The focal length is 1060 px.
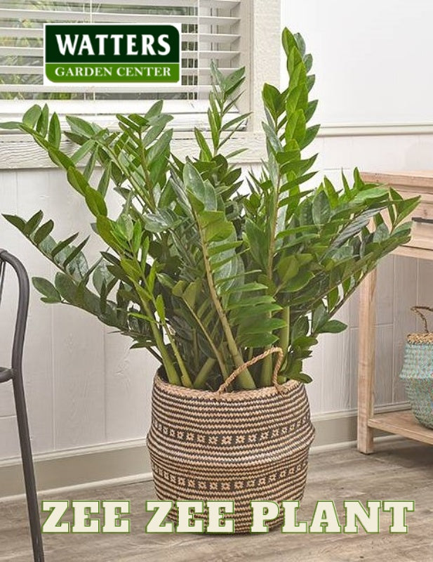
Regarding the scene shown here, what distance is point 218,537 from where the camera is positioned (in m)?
2.46

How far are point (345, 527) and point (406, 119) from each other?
1277mm

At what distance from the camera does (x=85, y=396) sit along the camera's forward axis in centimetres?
279

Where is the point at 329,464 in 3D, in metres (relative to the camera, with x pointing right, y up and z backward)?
(0.32, -0.52, -3.01)

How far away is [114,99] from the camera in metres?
2.81

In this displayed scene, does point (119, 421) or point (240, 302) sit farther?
point (119, 421)

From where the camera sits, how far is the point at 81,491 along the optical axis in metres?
2.77

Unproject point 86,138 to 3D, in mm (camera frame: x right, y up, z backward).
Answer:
(-310, 340, -2537)

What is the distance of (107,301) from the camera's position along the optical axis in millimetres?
2502

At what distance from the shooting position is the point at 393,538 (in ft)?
8.03

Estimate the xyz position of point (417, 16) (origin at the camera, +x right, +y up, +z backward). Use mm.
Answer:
(595, 780, -3133)

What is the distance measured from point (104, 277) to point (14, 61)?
0.62 meters

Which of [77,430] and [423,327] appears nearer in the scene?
[77,430]

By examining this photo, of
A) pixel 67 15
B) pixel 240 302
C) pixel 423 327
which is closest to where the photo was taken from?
pixel 240 302

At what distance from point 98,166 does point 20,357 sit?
75 centimetres

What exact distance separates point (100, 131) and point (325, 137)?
0.80 m

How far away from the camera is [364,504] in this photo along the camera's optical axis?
8.70ft

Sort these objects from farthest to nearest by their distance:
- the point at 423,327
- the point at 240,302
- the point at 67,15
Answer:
the point at 423,327 > the point at 67,15 > the point at 240,302

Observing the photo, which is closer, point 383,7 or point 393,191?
point 393,191

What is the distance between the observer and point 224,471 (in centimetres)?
237

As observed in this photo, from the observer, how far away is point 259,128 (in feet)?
9.51

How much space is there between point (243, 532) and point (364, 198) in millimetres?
820

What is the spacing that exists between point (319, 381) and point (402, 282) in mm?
410
